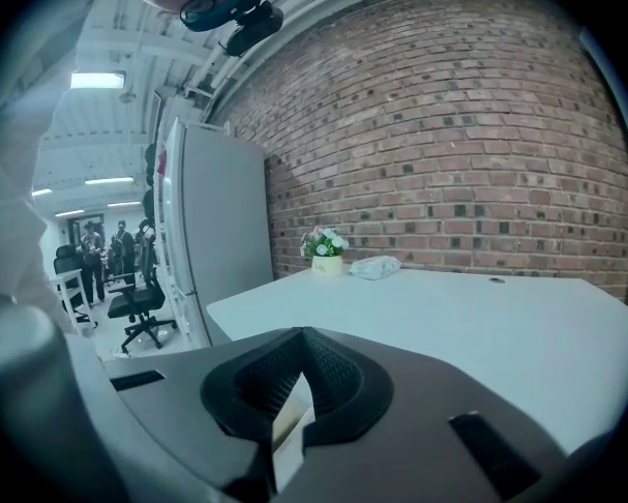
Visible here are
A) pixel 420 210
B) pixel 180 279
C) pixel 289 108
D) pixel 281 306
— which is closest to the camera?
pixel 281 306

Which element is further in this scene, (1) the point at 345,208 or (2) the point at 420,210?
(1) the point at 345,208

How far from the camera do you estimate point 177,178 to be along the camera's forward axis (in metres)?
0.49

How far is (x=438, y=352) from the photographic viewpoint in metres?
0.18

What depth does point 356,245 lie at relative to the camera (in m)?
0.69

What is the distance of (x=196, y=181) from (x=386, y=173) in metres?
0.82

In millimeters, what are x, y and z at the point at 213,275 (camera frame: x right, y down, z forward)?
(-483, 119, 670)

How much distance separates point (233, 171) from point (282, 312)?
0.76 metres

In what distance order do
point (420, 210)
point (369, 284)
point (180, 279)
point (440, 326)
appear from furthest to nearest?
point (180, 279)
point (420, 210)
point (369, 284)
point (440, 326)

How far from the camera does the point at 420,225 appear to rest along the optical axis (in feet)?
1.73

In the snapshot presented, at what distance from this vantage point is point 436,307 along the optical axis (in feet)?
0.95

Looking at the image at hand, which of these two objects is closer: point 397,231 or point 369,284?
point 369,284

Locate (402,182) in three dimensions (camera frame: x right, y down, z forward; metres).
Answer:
(0.347, -0.266, 0.533)

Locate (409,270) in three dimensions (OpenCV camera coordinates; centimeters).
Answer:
(36.7, 7.5, 55.0)

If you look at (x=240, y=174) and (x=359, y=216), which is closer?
(x=359, y=216)

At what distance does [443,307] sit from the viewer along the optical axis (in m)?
0.28

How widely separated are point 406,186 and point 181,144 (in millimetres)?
968

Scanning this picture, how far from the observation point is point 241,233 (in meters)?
0.79

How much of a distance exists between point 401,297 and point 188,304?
84.0 centimetres

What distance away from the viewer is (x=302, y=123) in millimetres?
721

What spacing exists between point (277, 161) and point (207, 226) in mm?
569

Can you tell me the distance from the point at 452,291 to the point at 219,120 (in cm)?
225.2

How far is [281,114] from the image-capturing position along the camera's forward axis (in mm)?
783
